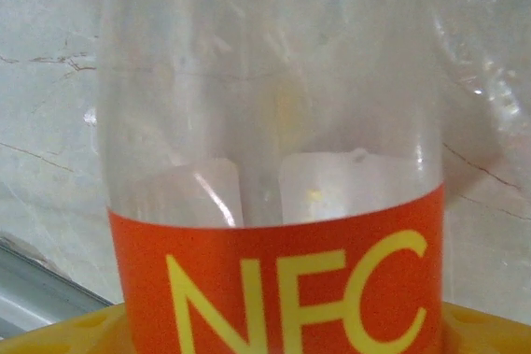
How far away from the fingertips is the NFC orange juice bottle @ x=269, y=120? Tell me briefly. It's 5.1 centimeters.
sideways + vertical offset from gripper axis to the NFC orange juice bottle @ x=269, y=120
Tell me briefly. The gripper should go 0.2 centimeters left and 4.6 centimeters up.
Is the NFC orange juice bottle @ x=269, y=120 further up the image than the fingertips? Yes.
